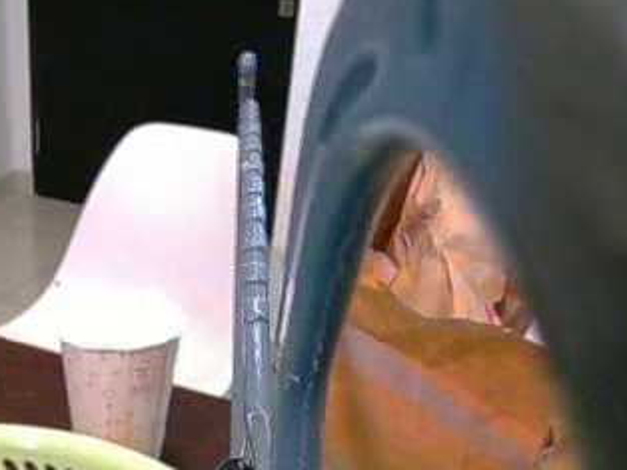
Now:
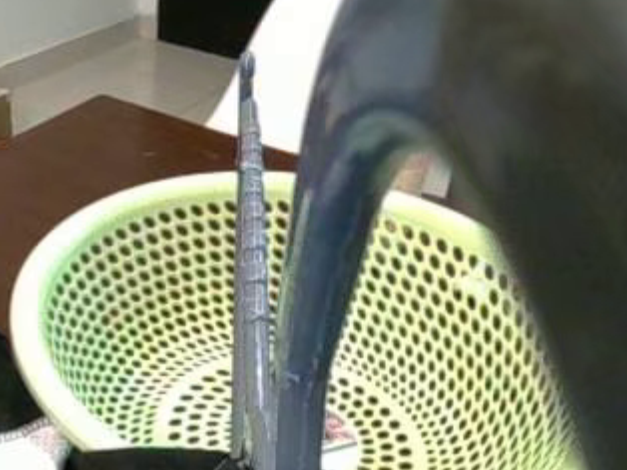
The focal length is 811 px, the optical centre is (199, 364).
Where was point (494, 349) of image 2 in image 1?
out of view
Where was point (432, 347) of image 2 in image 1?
out of view
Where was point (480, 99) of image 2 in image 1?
on the gripper
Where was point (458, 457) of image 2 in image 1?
out of view
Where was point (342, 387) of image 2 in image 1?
out of view
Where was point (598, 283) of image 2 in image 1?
on the gripper
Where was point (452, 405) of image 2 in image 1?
out of view
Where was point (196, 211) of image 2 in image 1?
out of view
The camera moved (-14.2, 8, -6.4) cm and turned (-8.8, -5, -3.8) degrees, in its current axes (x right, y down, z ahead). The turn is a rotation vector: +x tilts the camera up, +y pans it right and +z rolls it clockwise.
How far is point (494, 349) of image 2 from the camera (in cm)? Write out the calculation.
Same point in image 1: out of view, so can't triangulate
Estimated depth ≈ 44.5 cm
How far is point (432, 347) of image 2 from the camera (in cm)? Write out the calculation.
Same point in image 1: out of view, so can't triangulate
Estimated depth ≈ 48.9 cm
